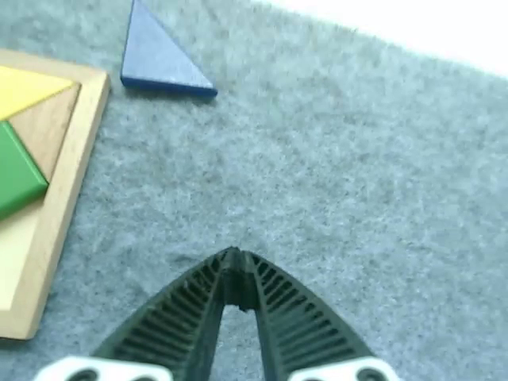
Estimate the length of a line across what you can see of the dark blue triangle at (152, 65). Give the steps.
True span ≈ 3.5 cm
Edges: (128, 87), (177, 45)
Span in the image = sqrt((177 - 128)^2 + (87 - 45)^2) = 65 px
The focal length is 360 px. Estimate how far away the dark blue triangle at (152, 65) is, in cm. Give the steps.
Distance from the camera = focal length * true span / span in the image = 360 * 3.5 / 65 = 19.4 cm
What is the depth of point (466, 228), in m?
0.194
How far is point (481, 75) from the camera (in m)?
0.225
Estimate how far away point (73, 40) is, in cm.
18.3
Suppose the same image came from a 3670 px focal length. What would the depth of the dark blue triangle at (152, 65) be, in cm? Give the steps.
Distance from the camera = focal length * true span / span in the image = 3670 * 3.5 / 65 = 197.6 cm
